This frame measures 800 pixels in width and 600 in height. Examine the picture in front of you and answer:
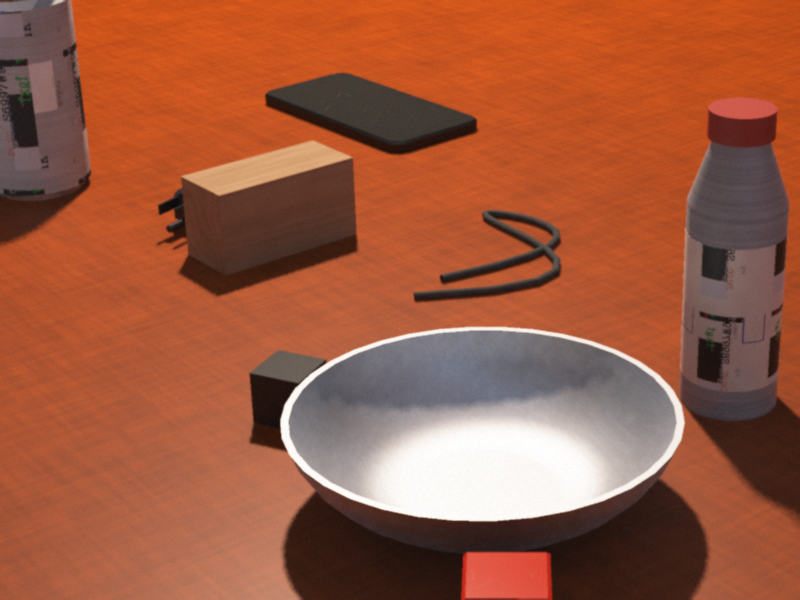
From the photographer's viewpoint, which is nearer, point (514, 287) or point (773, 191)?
point (773, 191)

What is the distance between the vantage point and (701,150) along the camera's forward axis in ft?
3.677

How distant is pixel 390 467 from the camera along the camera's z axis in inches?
29.42

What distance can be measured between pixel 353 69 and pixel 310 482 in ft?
2.254

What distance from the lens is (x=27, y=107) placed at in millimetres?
1046

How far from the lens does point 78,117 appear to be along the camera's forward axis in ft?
3.521

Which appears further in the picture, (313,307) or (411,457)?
(313,307)

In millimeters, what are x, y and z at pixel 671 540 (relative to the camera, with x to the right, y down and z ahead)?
(112, 99, 695)

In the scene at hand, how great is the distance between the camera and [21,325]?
90.7cm

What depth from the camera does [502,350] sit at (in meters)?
0.786

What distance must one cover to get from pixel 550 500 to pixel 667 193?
38.0cm

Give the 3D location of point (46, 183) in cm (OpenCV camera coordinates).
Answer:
(-22.3, -7.4, 106.8)

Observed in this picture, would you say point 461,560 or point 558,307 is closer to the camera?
point 461,560

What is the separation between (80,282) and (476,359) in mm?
278

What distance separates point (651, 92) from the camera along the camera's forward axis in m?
1.238

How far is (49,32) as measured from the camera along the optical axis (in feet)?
3.397

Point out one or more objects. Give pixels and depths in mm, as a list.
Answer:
- bottle (734,266): 753 mm

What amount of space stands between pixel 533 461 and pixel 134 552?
7.05 inches
